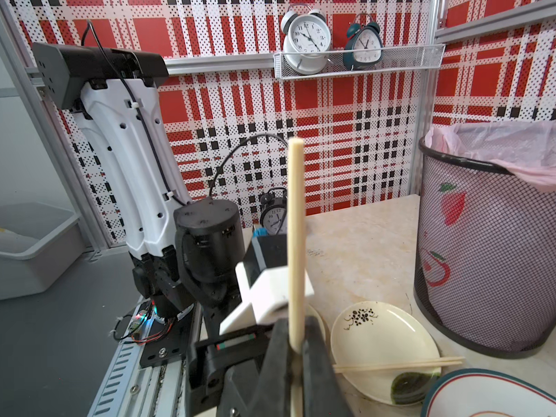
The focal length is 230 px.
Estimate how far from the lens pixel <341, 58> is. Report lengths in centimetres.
58.1 centimetres
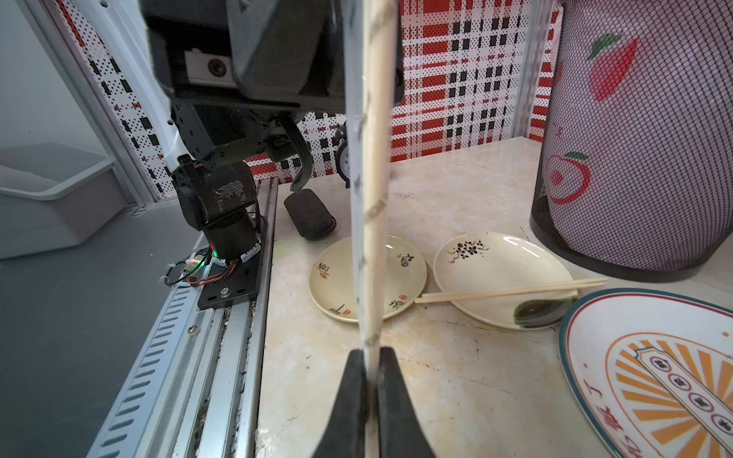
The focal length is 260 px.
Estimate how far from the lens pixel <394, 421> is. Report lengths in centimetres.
6.6 centimetres
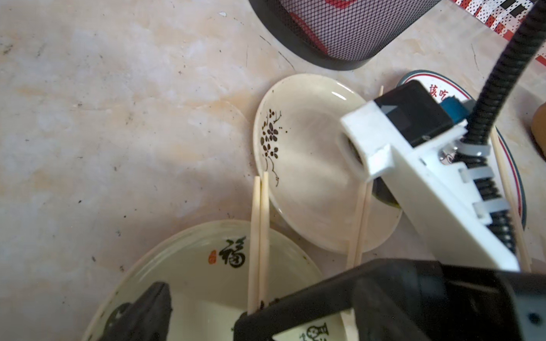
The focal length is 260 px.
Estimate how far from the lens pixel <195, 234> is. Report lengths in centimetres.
15.4 centimetres
